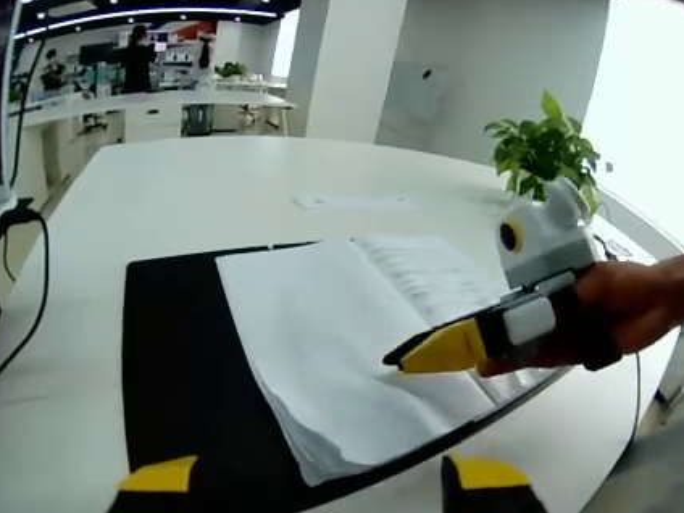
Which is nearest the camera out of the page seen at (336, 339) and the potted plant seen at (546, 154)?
page
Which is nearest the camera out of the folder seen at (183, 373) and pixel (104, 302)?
folder seen at (183, 373)
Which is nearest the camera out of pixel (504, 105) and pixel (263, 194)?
pixel (263, 194)
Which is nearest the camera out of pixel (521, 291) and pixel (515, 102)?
pixel (521, 291)
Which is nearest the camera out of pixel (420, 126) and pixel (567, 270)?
pixel (567, 270)
